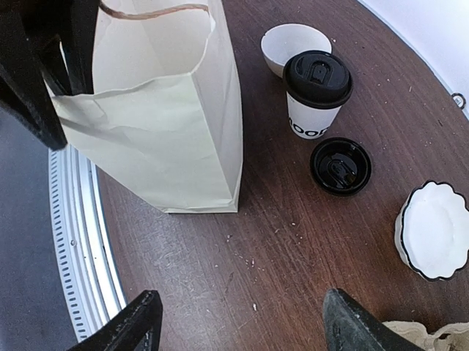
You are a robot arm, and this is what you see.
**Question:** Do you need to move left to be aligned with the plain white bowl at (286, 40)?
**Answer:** no

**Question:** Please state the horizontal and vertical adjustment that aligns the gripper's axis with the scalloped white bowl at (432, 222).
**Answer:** right: 28.8cm, down: 9.5cm

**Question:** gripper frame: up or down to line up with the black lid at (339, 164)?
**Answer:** down

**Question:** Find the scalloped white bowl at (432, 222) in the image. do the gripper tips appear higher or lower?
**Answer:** lower

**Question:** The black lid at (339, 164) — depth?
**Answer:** 34.2cm

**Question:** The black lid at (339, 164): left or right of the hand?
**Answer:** right

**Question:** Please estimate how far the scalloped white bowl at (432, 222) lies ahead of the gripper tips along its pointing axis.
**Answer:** 17.3cm

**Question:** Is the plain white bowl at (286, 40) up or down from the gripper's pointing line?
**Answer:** up

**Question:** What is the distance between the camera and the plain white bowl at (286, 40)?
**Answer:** 40.1cm

